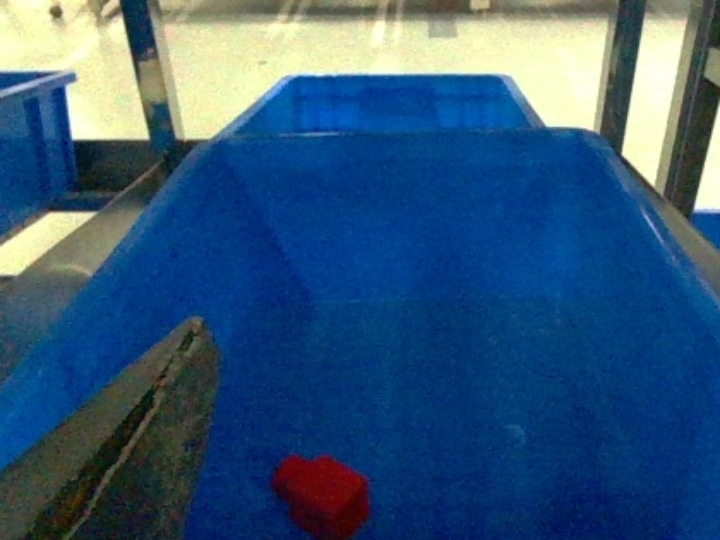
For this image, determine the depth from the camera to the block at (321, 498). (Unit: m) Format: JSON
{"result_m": 0.404}
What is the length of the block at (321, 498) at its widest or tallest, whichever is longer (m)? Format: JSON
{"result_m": 0.063}
